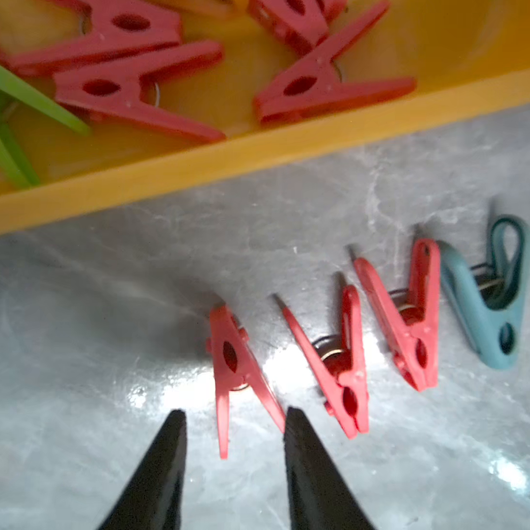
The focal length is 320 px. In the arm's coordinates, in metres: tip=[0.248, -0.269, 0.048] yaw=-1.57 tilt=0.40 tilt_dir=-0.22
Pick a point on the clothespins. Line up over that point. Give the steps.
Clothespins: pixel (339, 352)
Going straight down, the gripper lands at: (235, 379)
Error right in the image: about 0.043 m
Error up in the image: about 0.004 m
Image right, in the arm's axes = (cos(yaw), sin(yaw)) = (cos(-1.57), sin(-1.57)) = (0.001, -1.000)
Image up, in the arm's axes = (-sin(yaw), cos(yaw)) = (1.000, 0.001)
Move = error right * image right + error up * image up = 0.043 * (0.001, -1.000) + 0.004 * (1.000, 0.001) = (0.004, -0.043) m
Target = tip + move = (0.248, -0.269) + (0.004, -0.043) = (0.252, -0.312) m
Length of the move = sqrt(0.004^2 + (-0.043)^2) = 0.043 m
Lined up before the move (within 0.02 m)? 0.043 >= 0.02, so no
